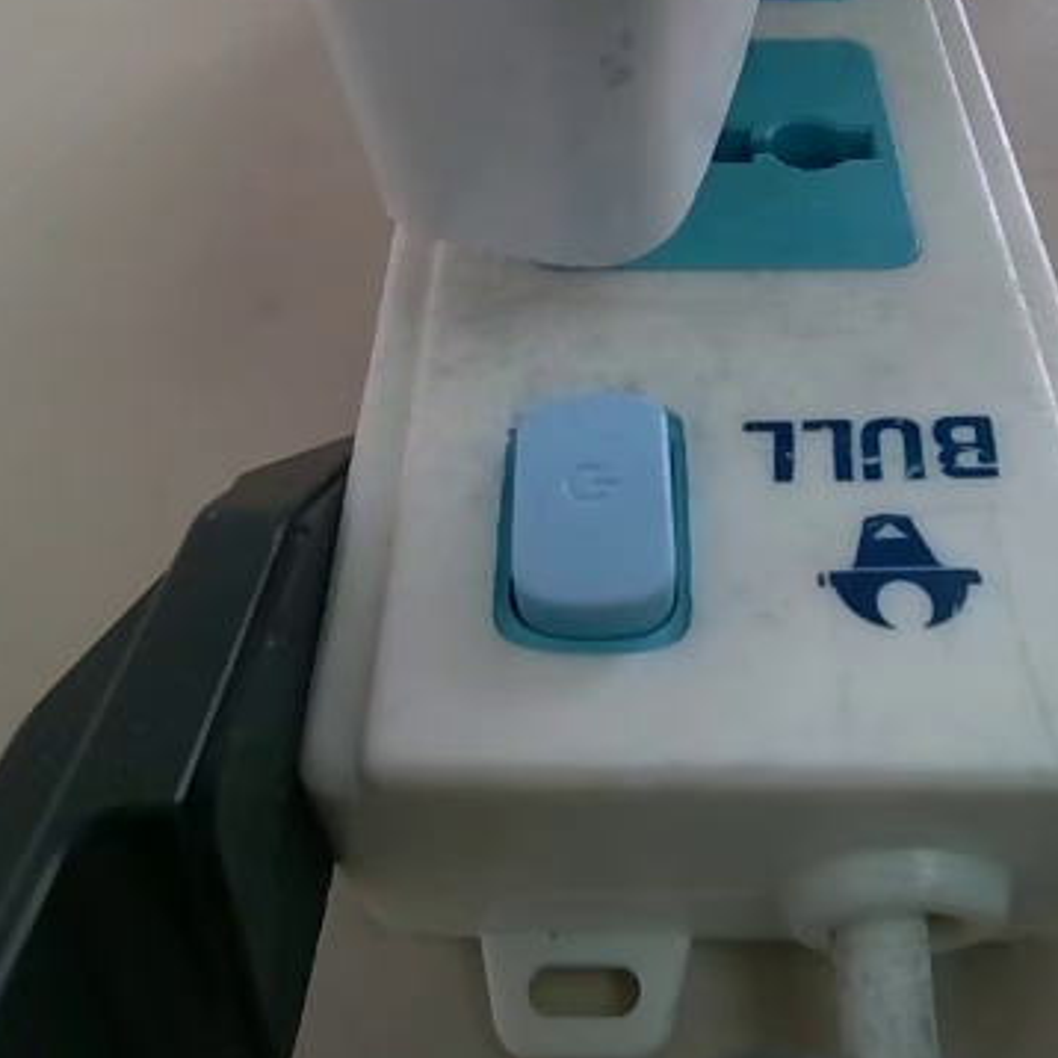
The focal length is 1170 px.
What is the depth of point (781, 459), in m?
0.085
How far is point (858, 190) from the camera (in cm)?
10.1
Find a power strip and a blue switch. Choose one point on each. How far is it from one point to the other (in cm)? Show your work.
Power strip: pixel (896, 651), depth ≈ 7.5 cm
Blue switch: pixel (595, 524), depth ≈ 7.8 cm
Gap in the image plane ≈ 2.1 cm
Depth gap = 7.8 - 7.5 = 0.3 cm
Distance = √(gap in the image plane² + depth gap²) = √(2.1² + 0.3²) = 2.1 cm
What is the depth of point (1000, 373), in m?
0.089
